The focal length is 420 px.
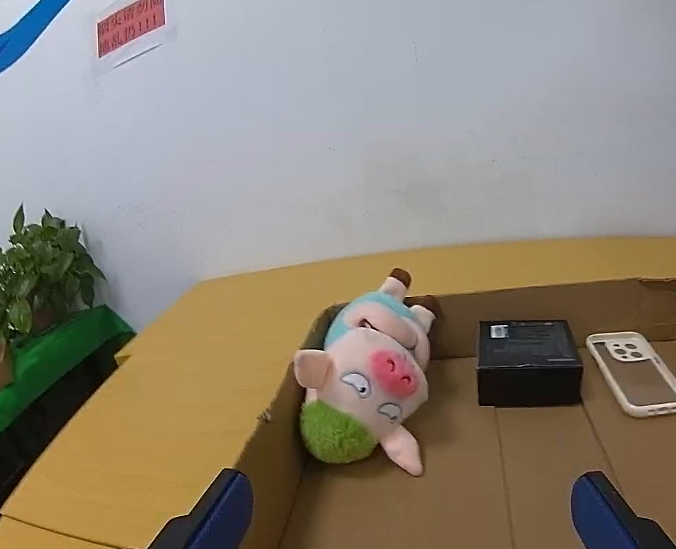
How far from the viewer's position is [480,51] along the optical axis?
2.588 feet

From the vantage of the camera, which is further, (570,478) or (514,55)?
(514,55)

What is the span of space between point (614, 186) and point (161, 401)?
3.277ft

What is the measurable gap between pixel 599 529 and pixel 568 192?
0.935 m

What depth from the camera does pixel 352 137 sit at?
0.897 meters

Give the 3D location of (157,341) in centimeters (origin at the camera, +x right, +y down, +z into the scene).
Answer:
(-33.7, 10.9, 71.9)

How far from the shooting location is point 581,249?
77.4cm

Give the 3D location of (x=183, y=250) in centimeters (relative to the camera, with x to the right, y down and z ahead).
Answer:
(-40.4, -7.3, 104.6)

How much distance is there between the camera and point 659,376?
327 mm

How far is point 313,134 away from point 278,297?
1.230 ft

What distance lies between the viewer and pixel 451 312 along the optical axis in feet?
1.468

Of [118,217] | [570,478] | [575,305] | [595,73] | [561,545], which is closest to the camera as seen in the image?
[561,545]

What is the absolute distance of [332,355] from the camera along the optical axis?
328 millimetres

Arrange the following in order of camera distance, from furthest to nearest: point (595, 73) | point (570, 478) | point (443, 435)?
point (595, 73) → point (443, 435) → point (570, 478)

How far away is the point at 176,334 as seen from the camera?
72.8 cm

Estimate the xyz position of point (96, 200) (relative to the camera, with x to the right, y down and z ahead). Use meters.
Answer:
(-0.683, -0.234, 1.035)

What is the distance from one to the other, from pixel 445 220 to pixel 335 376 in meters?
0.683

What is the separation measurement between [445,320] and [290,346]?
0.771 feet

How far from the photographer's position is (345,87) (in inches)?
34.03

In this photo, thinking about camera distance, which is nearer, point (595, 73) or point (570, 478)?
point (570, 478)

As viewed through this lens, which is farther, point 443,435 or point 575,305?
point 575,305

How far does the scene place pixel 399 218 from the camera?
93.7cm

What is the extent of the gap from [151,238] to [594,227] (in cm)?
110.7
